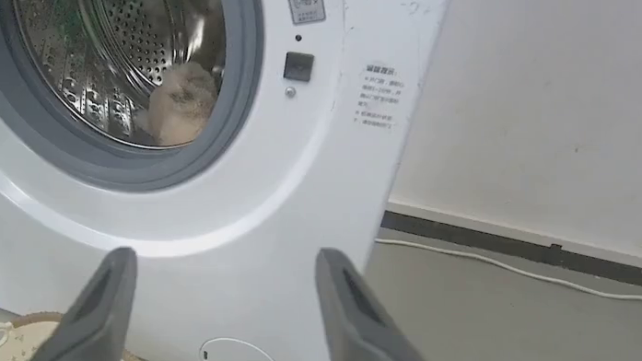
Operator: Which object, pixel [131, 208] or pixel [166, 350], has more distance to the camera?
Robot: Pixel [166, 350] sits farther back.
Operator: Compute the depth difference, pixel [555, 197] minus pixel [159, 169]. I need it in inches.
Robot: Pixel [555, 197] is 20 inches farther back.
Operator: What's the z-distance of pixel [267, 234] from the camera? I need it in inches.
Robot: About 18 inches.
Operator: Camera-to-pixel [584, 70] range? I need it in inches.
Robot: Its depth is about 34 inches.
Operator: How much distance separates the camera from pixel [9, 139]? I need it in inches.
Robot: 19 inches or so.
